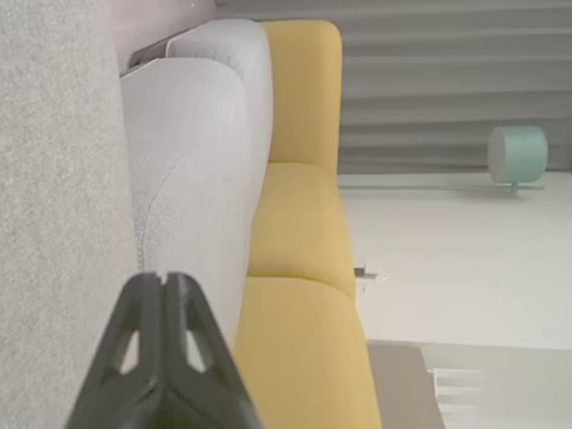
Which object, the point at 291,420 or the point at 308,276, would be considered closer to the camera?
the point at 291,420

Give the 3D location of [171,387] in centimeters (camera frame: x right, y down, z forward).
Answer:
(-1.4, 2.1, 7.4)

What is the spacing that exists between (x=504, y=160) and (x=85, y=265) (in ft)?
10.650

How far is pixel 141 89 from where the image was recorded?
1.084 metres

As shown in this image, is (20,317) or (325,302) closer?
(20,317)

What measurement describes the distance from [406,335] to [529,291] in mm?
617

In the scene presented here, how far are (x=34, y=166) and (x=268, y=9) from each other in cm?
355.4

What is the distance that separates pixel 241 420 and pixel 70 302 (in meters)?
0.249

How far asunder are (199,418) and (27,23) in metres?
0.240

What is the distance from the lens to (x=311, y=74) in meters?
2.855

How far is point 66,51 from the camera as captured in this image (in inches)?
11.93

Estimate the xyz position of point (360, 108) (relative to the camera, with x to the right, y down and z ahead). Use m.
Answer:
(0.416, -0.616, 3.813)

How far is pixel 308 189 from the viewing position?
2.578m

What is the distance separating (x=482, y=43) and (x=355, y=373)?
2755mm

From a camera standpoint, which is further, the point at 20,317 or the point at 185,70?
the point at 185,70

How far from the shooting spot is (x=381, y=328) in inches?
86.34

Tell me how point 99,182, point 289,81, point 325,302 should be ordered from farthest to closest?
1. point 289,81
2. point 325,302
3. point 99,182

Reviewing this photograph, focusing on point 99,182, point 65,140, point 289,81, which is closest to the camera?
point 65,140

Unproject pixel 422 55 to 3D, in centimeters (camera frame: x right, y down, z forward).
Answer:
(73.8, -88.5, 371.2)

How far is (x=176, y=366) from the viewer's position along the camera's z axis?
0.253 ft

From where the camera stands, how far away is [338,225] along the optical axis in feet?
7.467

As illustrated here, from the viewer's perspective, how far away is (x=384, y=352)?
204.5 centimetres

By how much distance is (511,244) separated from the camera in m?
2.935
